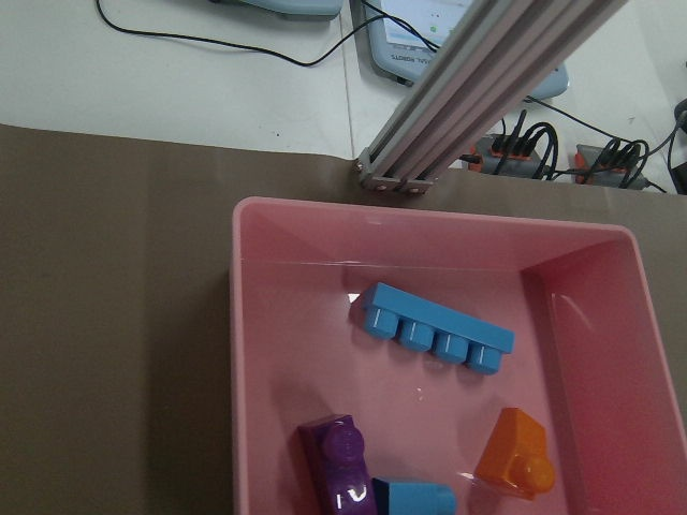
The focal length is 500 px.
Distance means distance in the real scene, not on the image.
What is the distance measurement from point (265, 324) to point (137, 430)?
0.374ft

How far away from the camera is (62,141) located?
1.256 ft

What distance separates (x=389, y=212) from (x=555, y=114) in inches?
20.34

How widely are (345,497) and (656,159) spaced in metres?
0.731

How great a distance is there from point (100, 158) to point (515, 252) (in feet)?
1.147

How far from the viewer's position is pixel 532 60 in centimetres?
30.5

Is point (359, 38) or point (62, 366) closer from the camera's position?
point (62, 366)

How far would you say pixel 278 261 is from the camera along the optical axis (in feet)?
1.329

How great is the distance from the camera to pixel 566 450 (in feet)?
1.453

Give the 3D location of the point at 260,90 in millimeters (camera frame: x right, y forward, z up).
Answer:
(-97, 581, 198)

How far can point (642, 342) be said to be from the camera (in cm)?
39.5

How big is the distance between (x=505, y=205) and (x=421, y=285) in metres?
0.138

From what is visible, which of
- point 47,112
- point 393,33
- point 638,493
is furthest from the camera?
point 393,33

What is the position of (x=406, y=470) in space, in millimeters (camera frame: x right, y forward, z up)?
(49, 391, -165)

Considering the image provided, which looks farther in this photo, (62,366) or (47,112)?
(47,112)

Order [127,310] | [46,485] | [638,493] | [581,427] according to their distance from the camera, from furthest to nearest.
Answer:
1. [581,427]
2. [638,493]
3. [127,310]
4. [46,485]

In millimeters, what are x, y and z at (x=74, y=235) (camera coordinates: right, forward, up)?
(-197, 365, 18)

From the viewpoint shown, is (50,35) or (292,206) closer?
(292,206)

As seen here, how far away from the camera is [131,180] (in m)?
0.390

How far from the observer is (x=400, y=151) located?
39.8 cm

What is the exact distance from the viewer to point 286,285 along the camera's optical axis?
0.403 metres

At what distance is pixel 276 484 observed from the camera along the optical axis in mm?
356

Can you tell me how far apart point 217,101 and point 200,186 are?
0.633 ft
